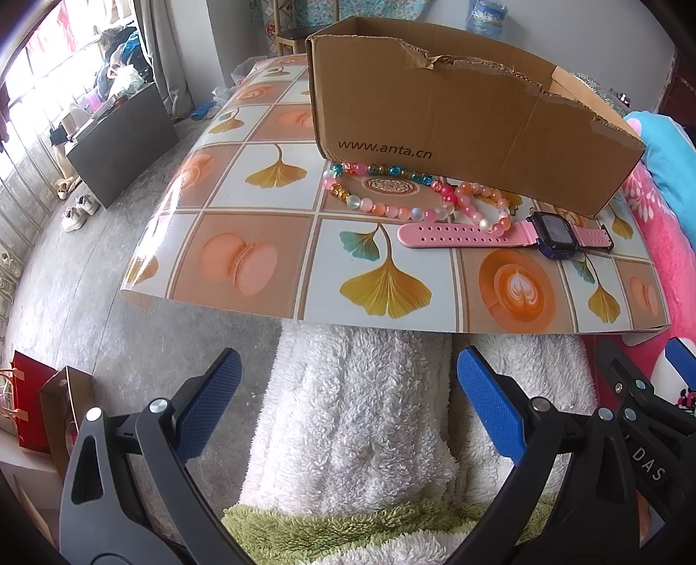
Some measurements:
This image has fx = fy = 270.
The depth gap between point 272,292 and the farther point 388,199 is five centimetres.
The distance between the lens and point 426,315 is eighteen centimetres.
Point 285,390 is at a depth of nineteen centimetres.
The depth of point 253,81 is forty-one centimetres.
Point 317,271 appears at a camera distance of twenty centimetres.
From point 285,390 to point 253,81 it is fifty-five centimetres.
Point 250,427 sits fifty-three centimetres from the camera.
